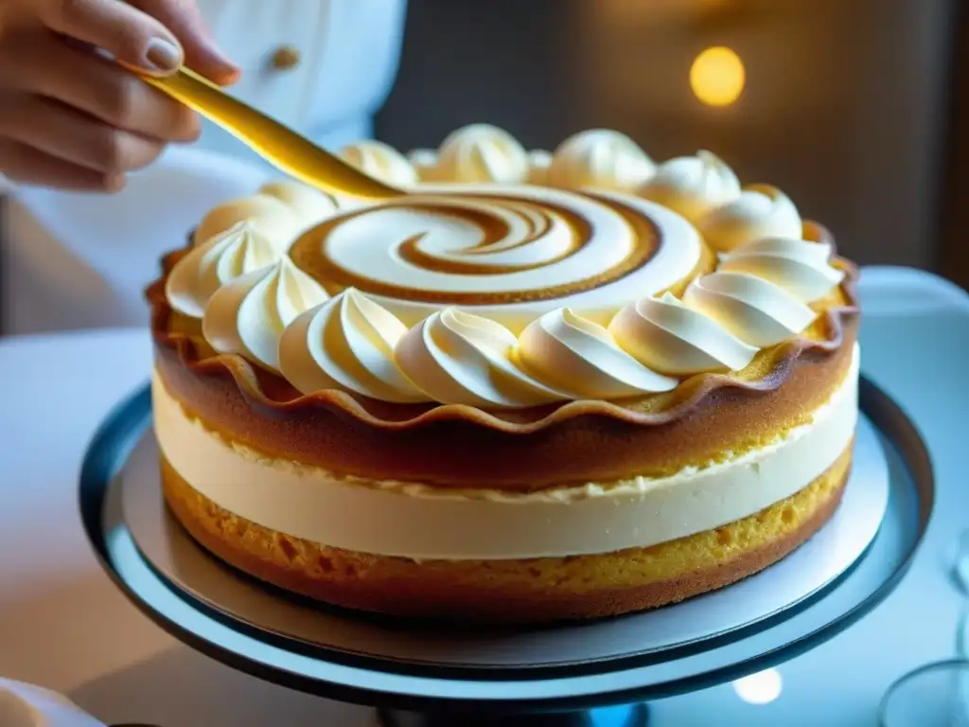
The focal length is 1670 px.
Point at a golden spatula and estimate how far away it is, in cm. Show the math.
Pixel: (271, 137)
Edge pixels: (132, 70), (398, 196)
Apparent span = √((398 - 132)² + (196 - 70)²) = 294 px
Real span ≈ 10.3 cm
Distance = focal length · real span / apparent span = 1670 · 10.3 / 294 = 58.5 cm
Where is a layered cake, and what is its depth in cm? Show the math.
Pixel: (507, 381)
Edge pixels: (153, 397), (855, 367)
Apparent span = √((855 - 153)² + (397 - 367)²) = 703 px
Real span ≈ 21.6 cm
Distance = focal length · real span / apparent span = 1670 · 21.6 / 703 = 51.3 cm
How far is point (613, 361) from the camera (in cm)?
49.6
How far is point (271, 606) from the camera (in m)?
0.51
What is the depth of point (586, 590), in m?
0.50
